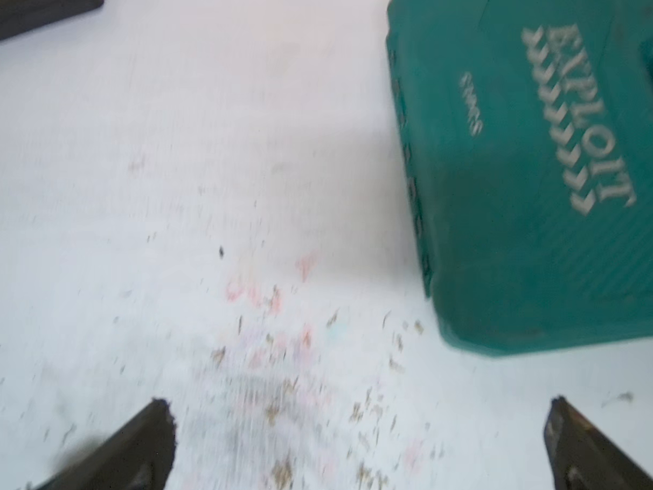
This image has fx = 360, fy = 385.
### Give me the direct distance from the surface at (22, 165) to the surface at (595, 316). Use a full sentence.
As the crow flies, the surface at (22, 165) to the surface at (595, 316) is 414mm.

### Tell me the distance between the camera and the surface at (568, 108). Use a full sentence.
The picture puts the surface at (568, 108) at a depth of 199mm.

### How far does the surface at (220, 315) lie from the point of view of this shot? Use a full sentence.
In camera coordinates, the surface at (220, 315) has a depth of 259mm.

### Depth check: which is nearer the camera, the surface at (506, 71) or the surface at (116, 40)? Use a full sentence.
Of the surface at (116, 40) and the surface at (506, 71), the one nearer the lens is the surface at (506, 71).

### The surface at (71, 96) is it farther from camera than the surface at (595, 316)?
yes

